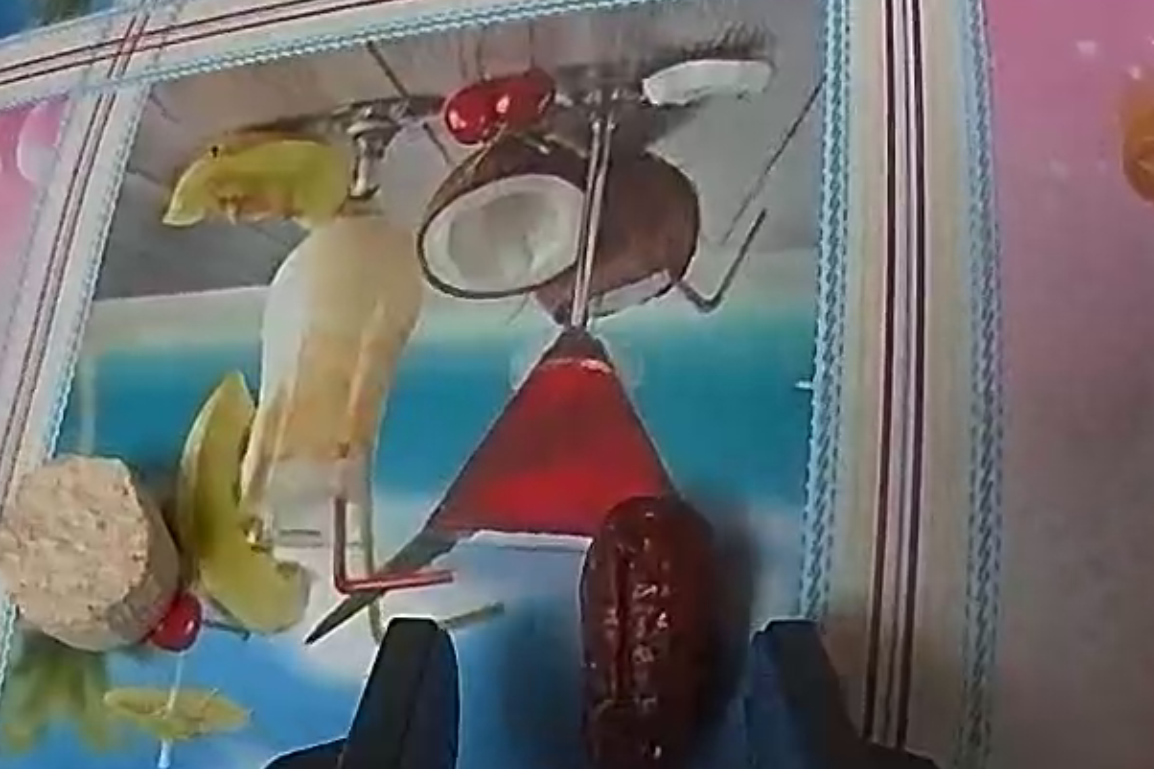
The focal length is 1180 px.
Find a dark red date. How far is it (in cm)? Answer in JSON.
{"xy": [646, 645], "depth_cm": 12.9}
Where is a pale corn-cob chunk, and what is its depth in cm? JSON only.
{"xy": [81, 553], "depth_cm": 15.3}
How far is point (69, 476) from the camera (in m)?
0.16
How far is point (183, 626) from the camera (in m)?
0.16
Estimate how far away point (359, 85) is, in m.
0.19
